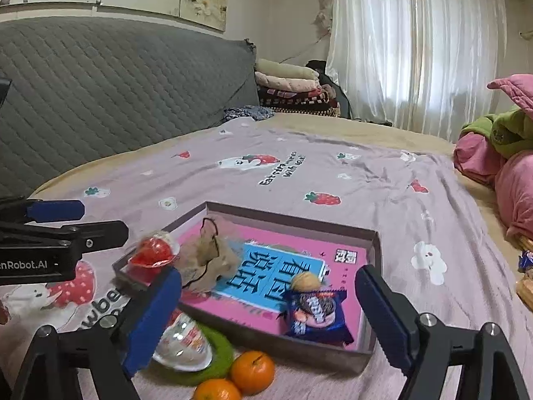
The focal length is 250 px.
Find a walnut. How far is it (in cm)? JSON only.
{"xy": [305, 281], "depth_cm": 26.1}
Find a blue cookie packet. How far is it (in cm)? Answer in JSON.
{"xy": [318, 313], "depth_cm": 21.9}
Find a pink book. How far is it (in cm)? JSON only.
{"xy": [264, 307], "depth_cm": 25.9}
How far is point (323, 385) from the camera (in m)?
0.174
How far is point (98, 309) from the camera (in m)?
0.226
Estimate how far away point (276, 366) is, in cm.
19.4
